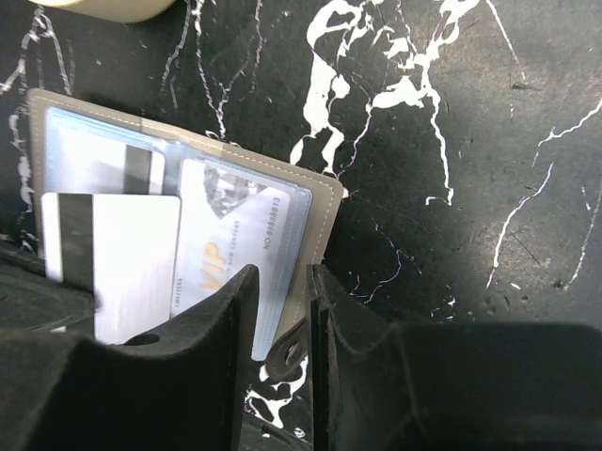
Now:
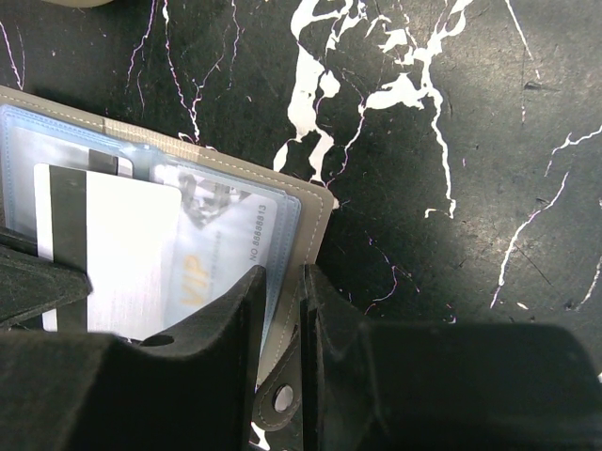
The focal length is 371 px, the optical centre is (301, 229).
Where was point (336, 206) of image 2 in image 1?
[345, 195]
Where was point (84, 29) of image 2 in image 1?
[126, 41]
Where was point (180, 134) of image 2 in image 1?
[207, 132]
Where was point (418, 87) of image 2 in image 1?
[418, 88]
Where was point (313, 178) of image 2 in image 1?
[325, 170]
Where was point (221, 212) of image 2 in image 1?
[240, 204]
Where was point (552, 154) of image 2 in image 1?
[538, 146]
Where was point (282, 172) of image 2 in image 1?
[298, 165]
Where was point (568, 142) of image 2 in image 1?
[552, 135]
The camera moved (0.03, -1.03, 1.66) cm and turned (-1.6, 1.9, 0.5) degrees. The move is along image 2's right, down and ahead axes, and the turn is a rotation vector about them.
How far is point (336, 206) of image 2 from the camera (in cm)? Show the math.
In image 1: (345, 195)
Lens distortion: small
Without the rotation = (345, 195) rotated by (1.6, -1.9, -0.5) degrees = (332, 184)
Parallax in y = 184 - 206 = -22 px
Pixels from centre = 184 - 229 = -45 px
Depth = (focal length * move down - pixels from centre * move ahead) / parallax = (371 * (-1.03) - (-45) * 1.66) / (-22) = (-382.13 - (-74.7)) / (-22) = -307.43 / (-22) = 14.0 cm
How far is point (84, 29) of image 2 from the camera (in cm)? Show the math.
In image 1: (126, 41)
Lens distortion: small
Without the rotation = (126, 41) rotated by (1.6, -1.9, -0.5) degrees = (106, 26)
Parallax in x = 106 - 84 = 22 px
Pixels from centre = 106 - 301 = -195 px
Depth = (focal length * move right - pixels from centre * move ahead) / parallax = (371 * 0.03 - (-195) * 1.66) / 22 = (11.13 - (-323.7)) / 22 = 334.83 / 22 = 15.2 cm
